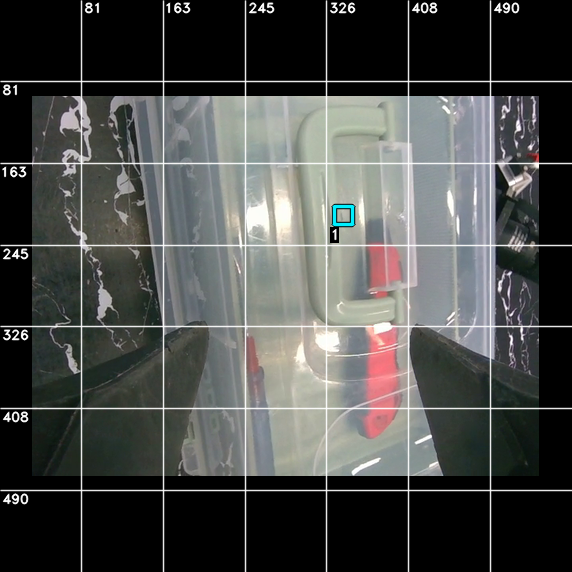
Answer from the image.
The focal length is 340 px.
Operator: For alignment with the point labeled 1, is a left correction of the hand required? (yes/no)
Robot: No
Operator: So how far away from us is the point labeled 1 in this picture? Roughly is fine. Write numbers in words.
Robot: Eighteen centimetres
